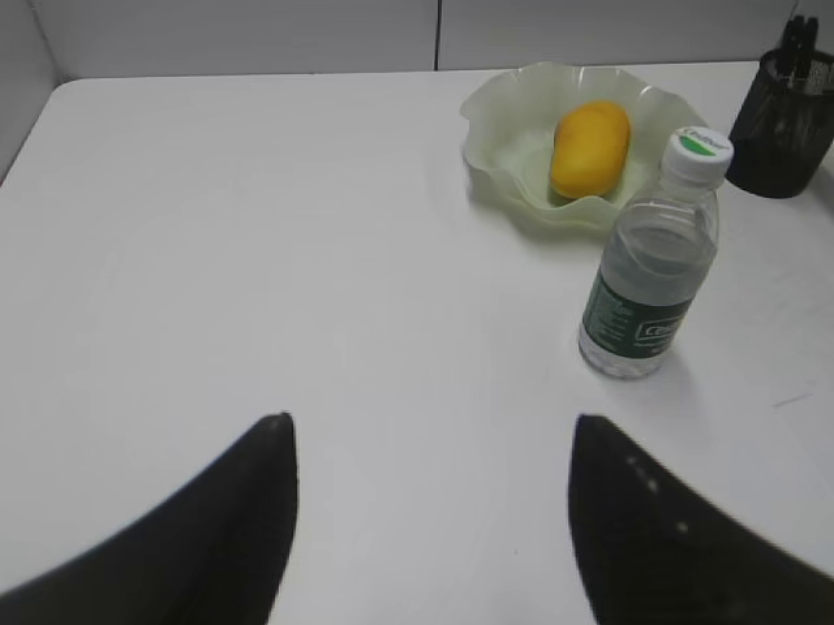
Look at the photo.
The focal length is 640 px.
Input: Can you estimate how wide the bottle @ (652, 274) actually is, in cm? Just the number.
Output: 5.8
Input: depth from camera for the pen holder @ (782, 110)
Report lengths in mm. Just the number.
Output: 519
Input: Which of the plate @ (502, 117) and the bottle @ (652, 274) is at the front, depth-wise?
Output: bottle
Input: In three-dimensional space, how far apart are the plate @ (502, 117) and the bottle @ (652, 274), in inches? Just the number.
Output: 11.1
